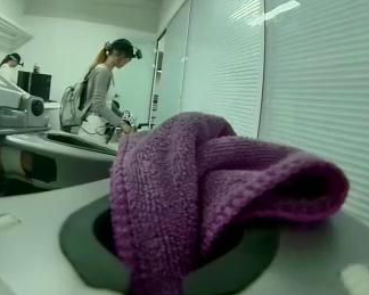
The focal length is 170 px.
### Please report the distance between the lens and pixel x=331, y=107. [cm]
~49.6 cm

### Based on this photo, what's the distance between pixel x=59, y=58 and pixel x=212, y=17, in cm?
~401.9 cm

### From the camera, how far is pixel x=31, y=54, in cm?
~294.1 cm

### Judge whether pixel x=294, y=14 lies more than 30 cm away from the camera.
yes

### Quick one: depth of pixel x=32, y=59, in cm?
~300.2 cm

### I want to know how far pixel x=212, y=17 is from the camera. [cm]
~116.8 cm

